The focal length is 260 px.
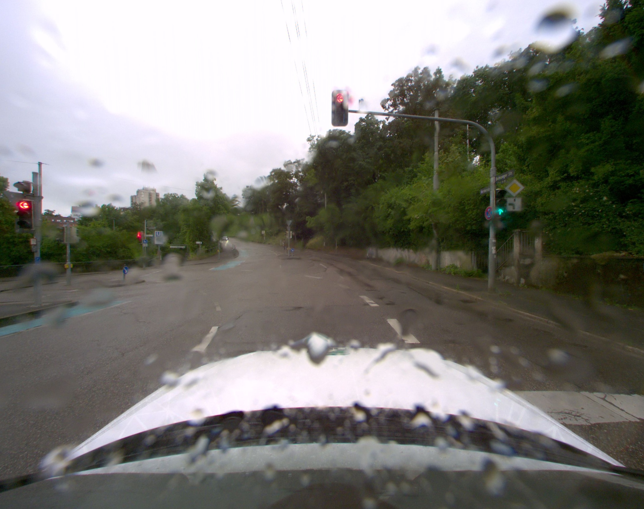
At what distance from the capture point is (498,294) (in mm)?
7575

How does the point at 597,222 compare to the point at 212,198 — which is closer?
the point at 597,222

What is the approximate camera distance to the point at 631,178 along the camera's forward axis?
6.17 metres

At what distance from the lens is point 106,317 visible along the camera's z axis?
6.54 metres

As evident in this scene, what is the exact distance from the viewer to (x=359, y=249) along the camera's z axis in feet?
107

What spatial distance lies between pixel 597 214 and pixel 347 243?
90.8 feet

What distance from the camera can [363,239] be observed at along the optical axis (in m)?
31.5

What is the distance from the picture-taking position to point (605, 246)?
6.70m

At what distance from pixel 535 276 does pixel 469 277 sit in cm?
316

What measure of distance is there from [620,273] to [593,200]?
6.49 feet

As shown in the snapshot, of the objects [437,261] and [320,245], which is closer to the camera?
[437,261]

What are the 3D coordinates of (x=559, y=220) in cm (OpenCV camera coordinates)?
(718, -102, 771)

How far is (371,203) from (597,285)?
1926 centimetres

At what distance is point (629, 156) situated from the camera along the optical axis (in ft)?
22.3

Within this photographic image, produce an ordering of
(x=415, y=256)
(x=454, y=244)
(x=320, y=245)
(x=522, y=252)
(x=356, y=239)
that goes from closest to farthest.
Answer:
1. (x=522, y=252)
2. (x=454, y=244)
3. (x=415, y=256)
4. (x=356, y=239)
5. (x=320, y=245)

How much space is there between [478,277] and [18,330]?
48.4 ft

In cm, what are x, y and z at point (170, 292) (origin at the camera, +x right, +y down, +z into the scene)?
(-585, 145, 1002)

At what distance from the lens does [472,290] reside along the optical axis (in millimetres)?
8696

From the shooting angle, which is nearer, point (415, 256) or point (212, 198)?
point (415, 256)

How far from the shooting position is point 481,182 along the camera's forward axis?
11.0 metres

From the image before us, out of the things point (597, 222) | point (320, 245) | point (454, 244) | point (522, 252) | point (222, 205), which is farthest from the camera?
point (320, 245)

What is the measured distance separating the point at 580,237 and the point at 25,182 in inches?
626

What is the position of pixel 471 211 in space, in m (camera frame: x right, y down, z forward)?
(6.49, -1.84, 11.11)
